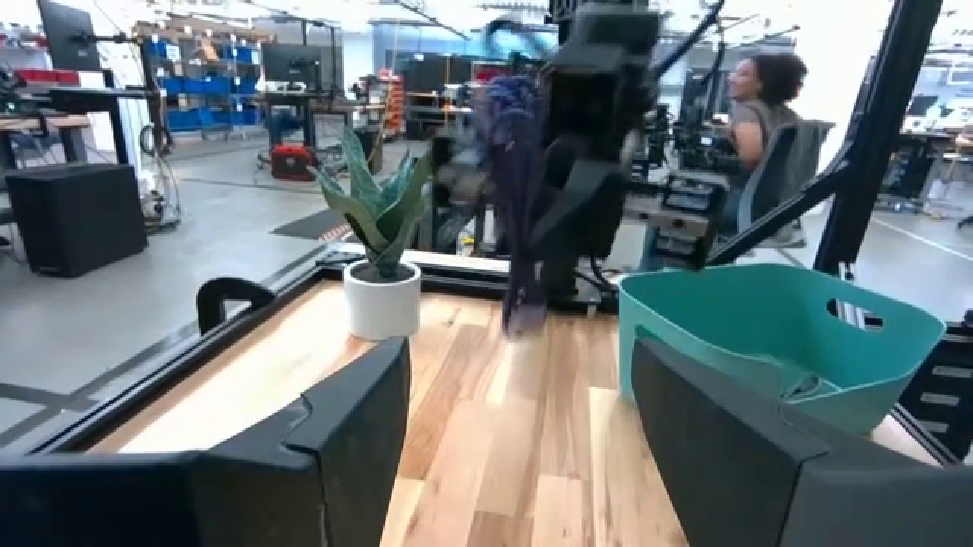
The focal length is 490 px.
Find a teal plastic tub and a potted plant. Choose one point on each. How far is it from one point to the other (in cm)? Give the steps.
Teal plastic tub: pixel (741, 316), depth ≈ 57.0 cm
Potted plant: pixel (380, 205), depth ≈ 57.0 cm
Difference in the image plane ≈ 43.8 cm
Depth difference = 57.0 − 57.0 = 0.0 cm
Straight-line distance = √(difference in the image plane² + depth difference²) = √(43.8² + 0.0²) = 43.8 cm
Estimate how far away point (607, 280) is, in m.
0.768
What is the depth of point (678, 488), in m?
0.087
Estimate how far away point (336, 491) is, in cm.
6.6
